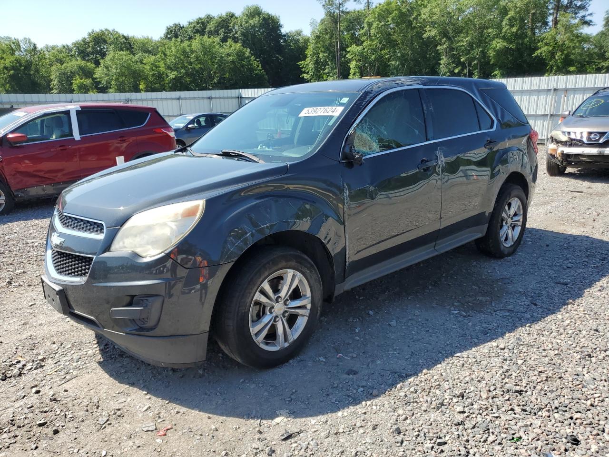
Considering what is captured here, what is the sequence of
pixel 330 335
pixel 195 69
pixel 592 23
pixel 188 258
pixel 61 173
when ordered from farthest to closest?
pixel 195 69 > pixel 592 23 > pixel 61 173 > pixel 330 335 > pixel 188 258

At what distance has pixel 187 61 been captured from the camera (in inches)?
2579

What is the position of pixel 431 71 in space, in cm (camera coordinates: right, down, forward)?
(1579, -1959, 5806)

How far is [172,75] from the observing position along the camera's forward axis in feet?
213

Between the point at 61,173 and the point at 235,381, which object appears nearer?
the point at 235,381

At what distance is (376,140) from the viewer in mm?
3701

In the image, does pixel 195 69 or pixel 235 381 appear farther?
pixel 195 69

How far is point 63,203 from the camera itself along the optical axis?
327 cm

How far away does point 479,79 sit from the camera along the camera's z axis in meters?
4.91

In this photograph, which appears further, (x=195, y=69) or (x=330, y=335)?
(x=195, y=69)

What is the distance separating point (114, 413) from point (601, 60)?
5398 centimetres

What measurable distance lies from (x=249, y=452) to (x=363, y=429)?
0.63 m

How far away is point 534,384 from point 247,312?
185 cm

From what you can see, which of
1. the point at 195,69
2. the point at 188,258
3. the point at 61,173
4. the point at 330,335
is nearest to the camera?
the point at 188,258

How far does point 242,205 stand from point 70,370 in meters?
1.68

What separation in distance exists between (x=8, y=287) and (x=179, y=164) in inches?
104

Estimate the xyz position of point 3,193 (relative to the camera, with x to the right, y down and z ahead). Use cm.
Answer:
(-518, -61, 802)

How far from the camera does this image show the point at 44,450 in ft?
8.05

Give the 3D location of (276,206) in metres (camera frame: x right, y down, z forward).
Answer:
(-0.18, -0.14, 2.99)

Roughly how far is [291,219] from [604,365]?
232 centimetres

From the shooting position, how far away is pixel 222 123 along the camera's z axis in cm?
443

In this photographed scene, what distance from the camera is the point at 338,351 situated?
339 centimetres

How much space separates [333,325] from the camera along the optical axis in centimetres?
378
